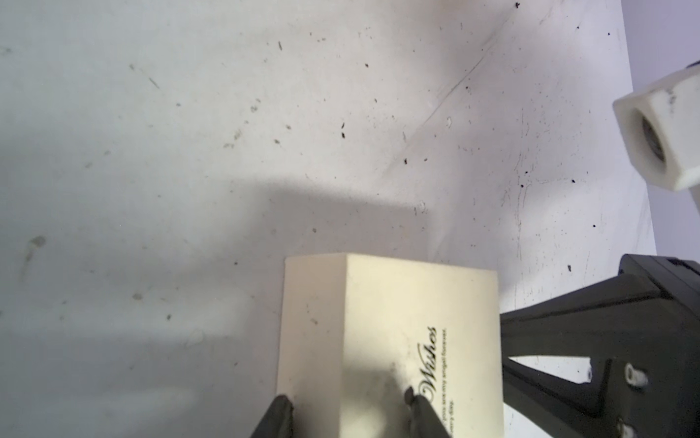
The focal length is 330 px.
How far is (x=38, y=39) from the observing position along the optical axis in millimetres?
81

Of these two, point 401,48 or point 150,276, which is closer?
point 150,276

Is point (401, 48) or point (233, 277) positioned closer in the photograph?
point (233, 277)

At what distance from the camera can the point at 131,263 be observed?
88 millimetres

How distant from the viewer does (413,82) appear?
0.559 ft

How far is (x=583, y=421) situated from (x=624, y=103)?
0.388 feet

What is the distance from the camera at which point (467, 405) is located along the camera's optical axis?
11.3 centimetres

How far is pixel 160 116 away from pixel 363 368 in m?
0.086

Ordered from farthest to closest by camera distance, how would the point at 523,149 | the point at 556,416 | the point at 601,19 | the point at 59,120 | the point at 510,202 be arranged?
1. the point at 601,19
2. the point at 523,149
3. the point at 510,202
4. the point at 556,416
5. the point at 59,120

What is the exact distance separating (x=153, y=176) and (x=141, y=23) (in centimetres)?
4.0

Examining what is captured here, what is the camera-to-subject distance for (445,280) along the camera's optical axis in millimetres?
113

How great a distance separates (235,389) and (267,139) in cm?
7.6

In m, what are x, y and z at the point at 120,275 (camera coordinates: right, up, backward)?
(-0.059, -0.014, -0.086)

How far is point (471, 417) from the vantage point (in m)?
0.113

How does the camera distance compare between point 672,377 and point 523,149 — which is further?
point 523,149

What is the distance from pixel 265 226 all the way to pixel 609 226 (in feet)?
1.358

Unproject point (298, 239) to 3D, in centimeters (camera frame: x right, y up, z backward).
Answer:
(-1.9, -0.7, -11.9)

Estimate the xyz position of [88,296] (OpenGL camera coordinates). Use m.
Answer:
(-0.064, -0.018, -0.082)

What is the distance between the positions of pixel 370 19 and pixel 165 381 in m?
0.155

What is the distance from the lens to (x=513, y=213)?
0.227m

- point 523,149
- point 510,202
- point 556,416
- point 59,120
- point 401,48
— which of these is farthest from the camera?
point 523,149

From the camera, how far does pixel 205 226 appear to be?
10.0cm

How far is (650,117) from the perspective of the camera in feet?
0.337
